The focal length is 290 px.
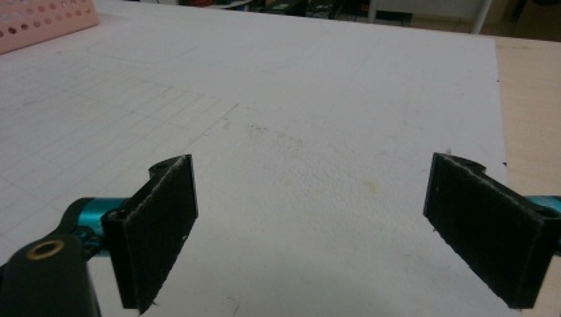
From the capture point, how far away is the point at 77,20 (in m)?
0.429

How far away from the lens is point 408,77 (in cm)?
27.3

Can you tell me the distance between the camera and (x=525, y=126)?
241 mm

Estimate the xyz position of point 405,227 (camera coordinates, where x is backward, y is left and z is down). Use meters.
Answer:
(-0.146, -0.064, 0.036)

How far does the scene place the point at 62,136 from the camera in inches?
8.75

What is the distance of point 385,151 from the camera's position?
0.630 ft

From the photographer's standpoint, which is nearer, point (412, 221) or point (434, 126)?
point (412, 221)

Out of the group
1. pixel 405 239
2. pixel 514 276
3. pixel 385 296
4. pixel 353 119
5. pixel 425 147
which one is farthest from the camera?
pixel 353 119

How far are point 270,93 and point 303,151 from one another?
88 millimetres

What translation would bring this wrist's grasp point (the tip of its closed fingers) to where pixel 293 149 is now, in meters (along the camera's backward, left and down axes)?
(-0.085, 0.000, -0.012)

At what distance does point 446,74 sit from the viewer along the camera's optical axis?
27.5 cm

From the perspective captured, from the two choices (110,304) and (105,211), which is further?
(110,304)

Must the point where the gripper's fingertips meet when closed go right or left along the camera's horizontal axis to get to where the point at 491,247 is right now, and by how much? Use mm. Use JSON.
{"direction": "right", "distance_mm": 44}

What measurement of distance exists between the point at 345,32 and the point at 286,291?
1.151ft

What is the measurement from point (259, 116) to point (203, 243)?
11.7 cm

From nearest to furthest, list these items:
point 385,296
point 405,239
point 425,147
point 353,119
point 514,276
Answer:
1. point 514,276
2. point 385,296
3. point 405,239
4. point 425,147
5. point 353,119

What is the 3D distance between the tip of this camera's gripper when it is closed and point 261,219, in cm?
5.3

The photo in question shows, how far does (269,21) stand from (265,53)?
131mm

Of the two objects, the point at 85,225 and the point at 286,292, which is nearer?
the point at 85,225

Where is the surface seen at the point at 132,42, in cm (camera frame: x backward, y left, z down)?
(-38.8, 20.0, -15.7)

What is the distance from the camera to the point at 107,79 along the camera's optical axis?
29.9 cm

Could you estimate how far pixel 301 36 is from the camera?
1.232ft

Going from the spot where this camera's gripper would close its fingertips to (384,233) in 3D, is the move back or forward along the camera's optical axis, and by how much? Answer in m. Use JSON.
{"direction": "forward", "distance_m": 0.032}

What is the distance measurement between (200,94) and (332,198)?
16.6 cm

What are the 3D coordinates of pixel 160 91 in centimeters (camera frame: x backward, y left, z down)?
(-27.3, 11.4, -6.3)

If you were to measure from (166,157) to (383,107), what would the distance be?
6.74 inches

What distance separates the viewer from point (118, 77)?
0.997 ft
